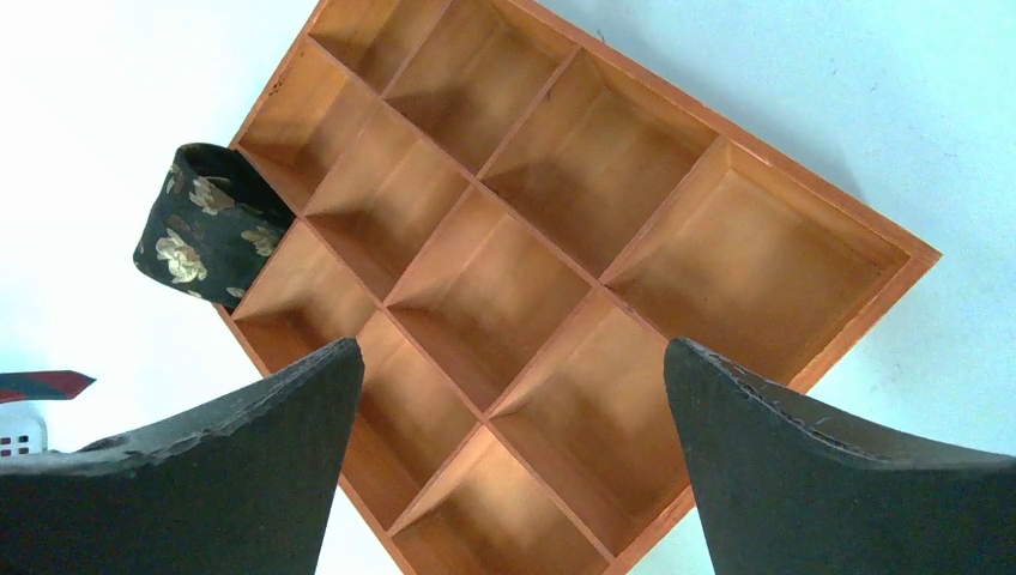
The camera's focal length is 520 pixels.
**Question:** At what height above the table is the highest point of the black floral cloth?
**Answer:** 9.1 cm

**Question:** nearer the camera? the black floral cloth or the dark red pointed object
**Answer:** The black floral cloth

